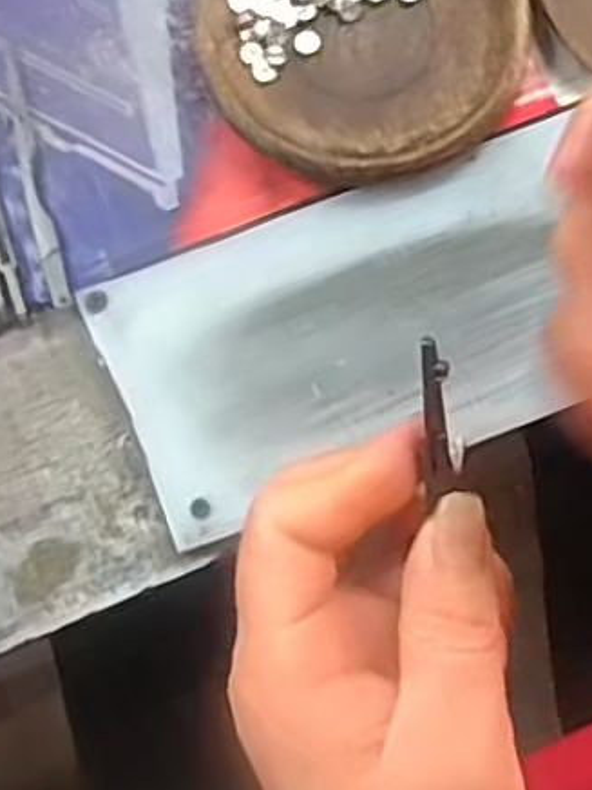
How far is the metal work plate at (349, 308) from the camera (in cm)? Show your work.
Opposite edges: (80, 311), (565, 127)
Real size: about 16.9 cm
Apparent size = sqrt((565 - 80)^2 + (311 - 127)^2) = 519 px
Focal length: about 1010 px
Depth = focal length * real size / apparent size = 1010 * 16.9 / 519 = 32.9 cm
